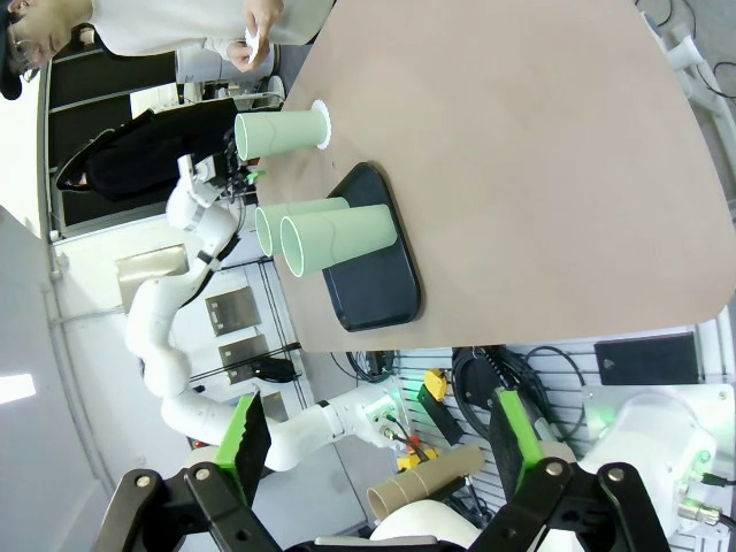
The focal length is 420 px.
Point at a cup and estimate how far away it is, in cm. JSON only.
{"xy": [317, 240], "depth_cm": 54.7}
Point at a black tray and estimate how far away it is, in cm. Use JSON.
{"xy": [374, 288], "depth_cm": 73.2}
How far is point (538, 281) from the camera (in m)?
0.410
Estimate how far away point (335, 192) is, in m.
0.742
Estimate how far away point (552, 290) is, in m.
0.395
